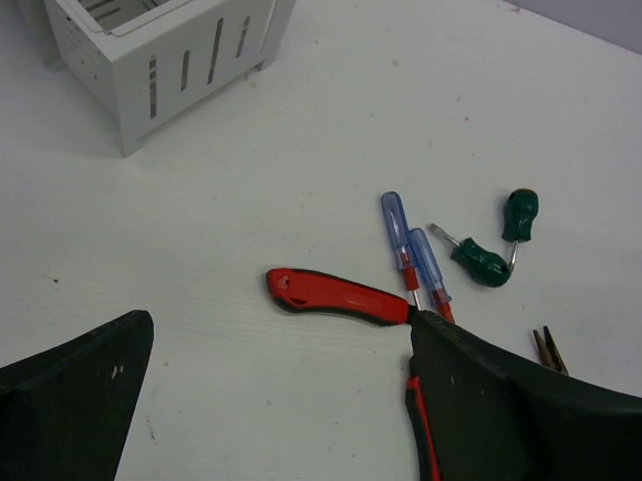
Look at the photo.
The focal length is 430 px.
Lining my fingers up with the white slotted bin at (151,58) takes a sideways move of 93 millimetres to the left.
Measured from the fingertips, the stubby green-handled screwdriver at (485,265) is 352 millimetres away.
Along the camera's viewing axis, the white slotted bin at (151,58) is 289 millimetres out.
